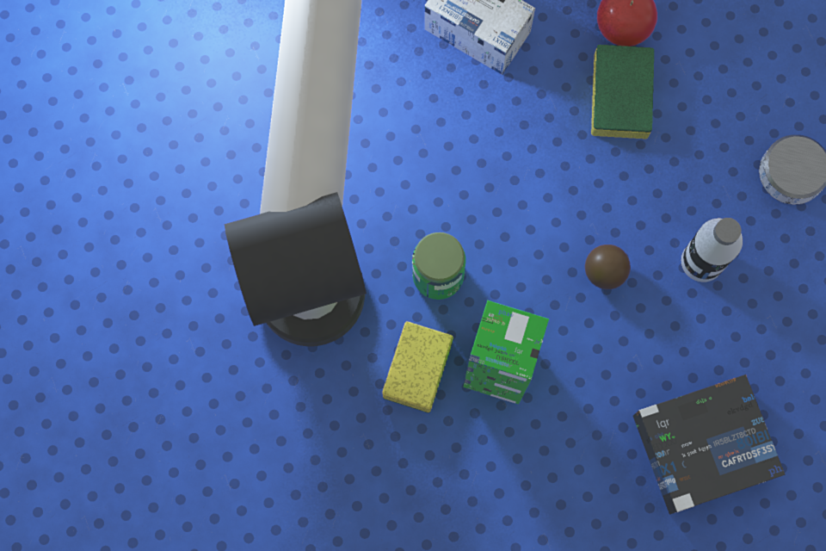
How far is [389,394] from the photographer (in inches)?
66.90

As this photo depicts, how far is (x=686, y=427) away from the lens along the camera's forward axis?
167.8 centimetres

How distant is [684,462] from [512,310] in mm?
300

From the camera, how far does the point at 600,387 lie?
1.74 meters

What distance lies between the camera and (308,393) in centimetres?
174.0

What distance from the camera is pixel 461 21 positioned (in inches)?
69.69

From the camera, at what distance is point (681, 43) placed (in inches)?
72.62

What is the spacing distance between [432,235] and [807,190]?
0.48 m

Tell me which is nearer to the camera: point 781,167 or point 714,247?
point 714,247

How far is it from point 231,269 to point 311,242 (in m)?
0.50

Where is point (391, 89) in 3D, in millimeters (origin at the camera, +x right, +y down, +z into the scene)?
(-29, -244, 1831)

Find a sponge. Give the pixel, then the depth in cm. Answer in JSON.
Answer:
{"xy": [623, 91], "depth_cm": 179.5}

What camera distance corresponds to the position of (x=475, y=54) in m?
1.82

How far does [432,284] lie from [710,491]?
41.2 cm

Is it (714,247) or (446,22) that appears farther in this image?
(446,22)

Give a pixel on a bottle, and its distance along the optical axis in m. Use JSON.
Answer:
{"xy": [712, 249], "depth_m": 1.655}

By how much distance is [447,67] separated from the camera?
183.8 cm

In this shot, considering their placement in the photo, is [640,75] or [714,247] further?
[640,75]

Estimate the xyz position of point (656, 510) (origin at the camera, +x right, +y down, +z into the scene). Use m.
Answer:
(0.298, 0.286, 1.706)
